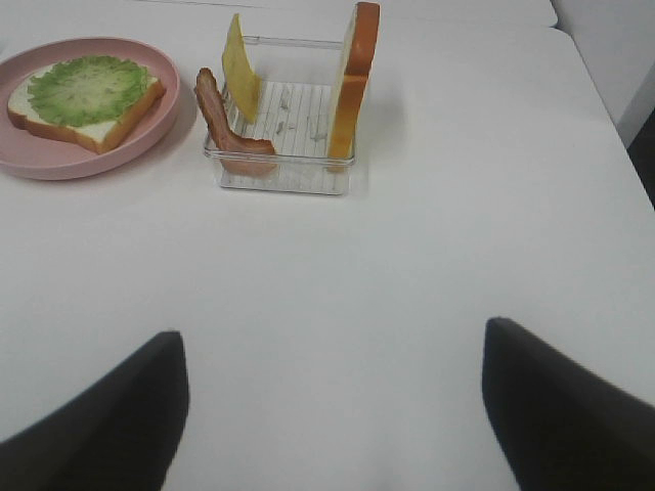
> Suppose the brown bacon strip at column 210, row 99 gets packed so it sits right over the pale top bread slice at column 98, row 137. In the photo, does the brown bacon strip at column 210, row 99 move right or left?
left
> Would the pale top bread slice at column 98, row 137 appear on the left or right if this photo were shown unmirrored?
left
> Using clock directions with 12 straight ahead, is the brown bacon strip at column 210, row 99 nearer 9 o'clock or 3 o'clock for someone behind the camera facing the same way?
9 o'clock
